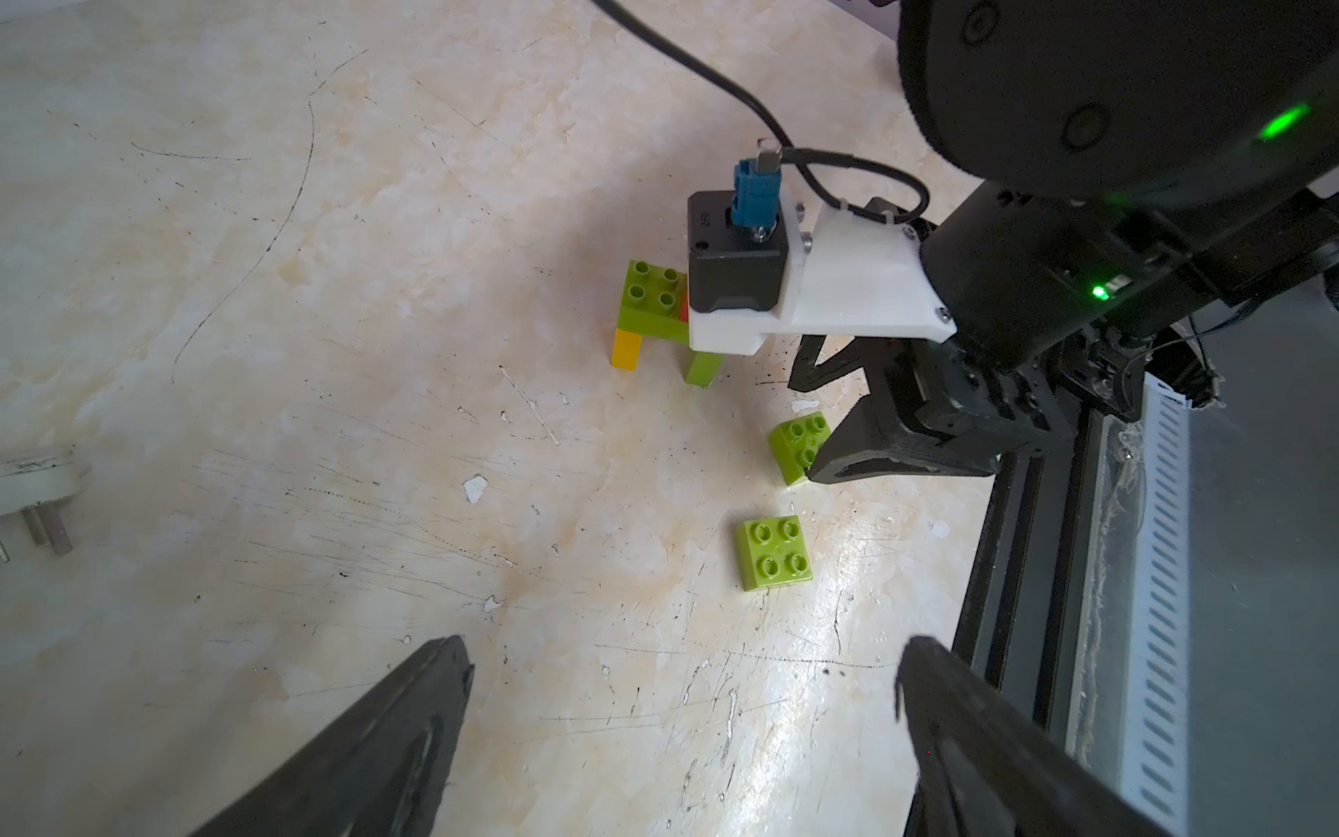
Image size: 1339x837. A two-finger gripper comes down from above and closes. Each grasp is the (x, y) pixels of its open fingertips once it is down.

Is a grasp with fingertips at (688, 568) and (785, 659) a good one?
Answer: No

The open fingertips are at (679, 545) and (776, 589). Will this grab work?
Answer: No

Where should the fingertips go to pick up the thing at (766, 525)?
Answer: [[721, 563], [810, 550]]

